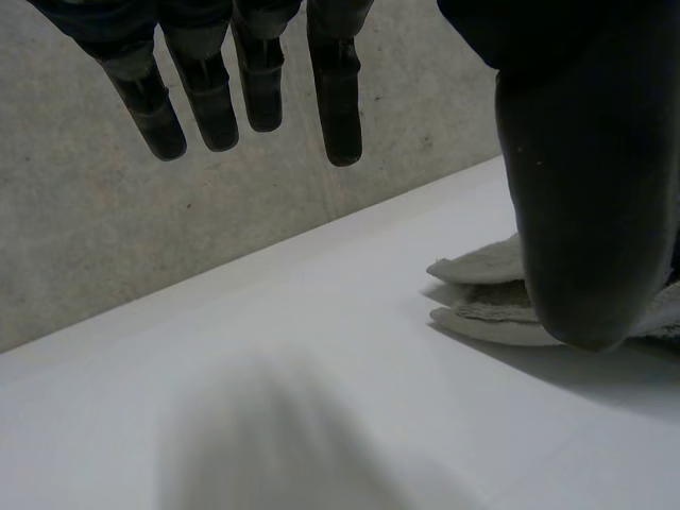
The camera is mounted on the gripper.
distance camera to the surface at 208,168 - 60.5 centimeters.
the surface at 226,174 distance from viewpoint - 61.7 centimeters.
depth offset the surface at 499,152 relative to the surface at 35,247 - 28.5 centimeters.
